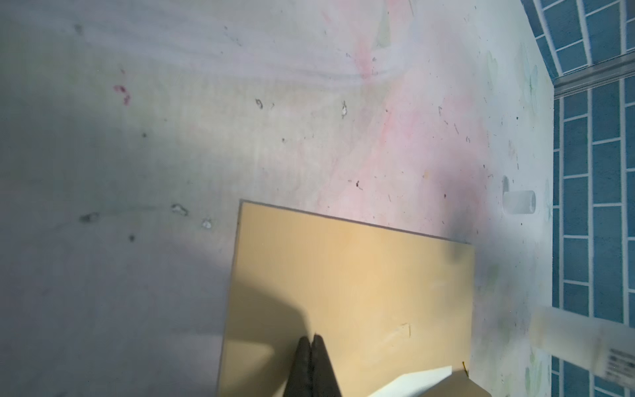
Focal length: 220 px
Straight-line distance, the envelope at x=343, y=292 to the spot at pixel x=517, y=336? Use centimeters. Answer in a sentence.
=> The distance separating the envelope at x=343, y=292 and the spot at pixel x=517, y=336 is roughly 35 centimeters.
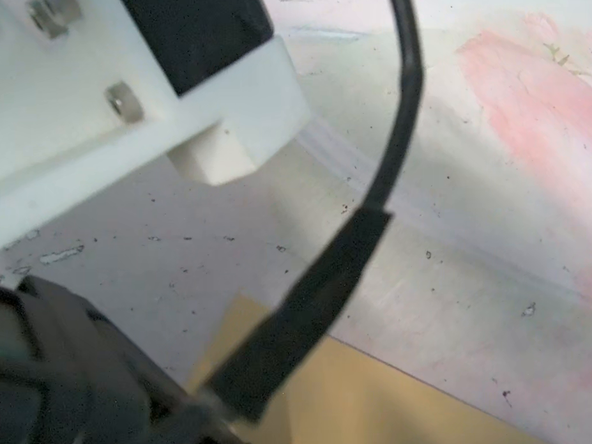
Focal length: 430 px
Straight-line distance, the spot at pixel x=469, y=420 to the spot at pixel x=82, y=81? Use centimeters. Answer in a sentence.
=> The distance separating the spot at pixel x=469, y=420 and the spot at pixel x=82, y=81 is roughly 15 centimeters.
